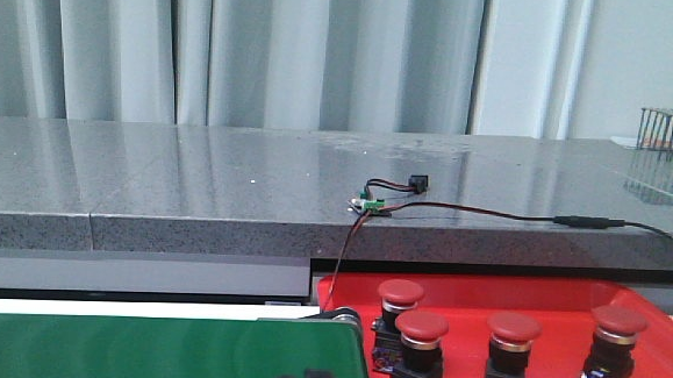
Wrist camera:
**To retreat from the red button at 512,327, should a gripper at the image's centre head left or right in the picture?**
left

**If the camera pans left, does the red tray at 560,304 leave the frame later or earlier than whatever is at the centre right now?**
earlier

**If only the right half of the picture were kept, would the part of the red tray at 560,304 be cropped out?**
no

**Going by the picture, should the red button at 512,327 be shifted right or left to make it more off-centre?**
right

